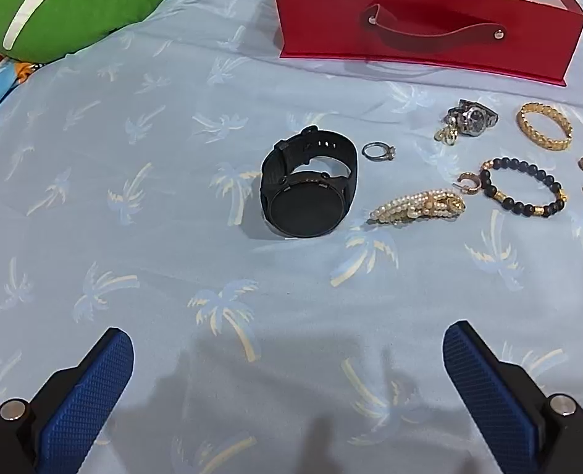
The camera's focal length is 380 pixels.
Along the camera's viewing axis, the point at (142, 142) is 31.2 cm out.
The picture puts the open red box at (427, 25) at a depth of 31.2 cm.
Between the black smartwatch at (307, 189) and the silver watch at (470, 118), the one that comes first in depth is the black smartwatch.
